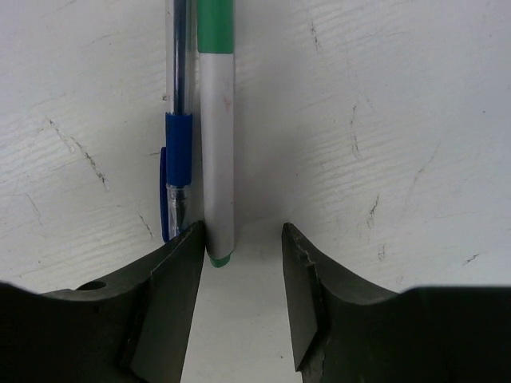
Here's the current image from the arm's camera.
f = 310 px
Query: Could you tell me how far to the left or right the blue ballpoint pen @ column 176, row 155 is from the fingers in metres? Leave out the unit. Positive means left.
Result: 0.025
Query: Give the horizontal offset in the image from the fingertips to the green cap @ column 215, row 13. (in metres) Leave out the unit. Count left as positive.
Result: 0.008
Query: How far forward until the jaws are level with the green cap @ column 215, row 13 in metres? Leave out the unit.
Result: 0.034
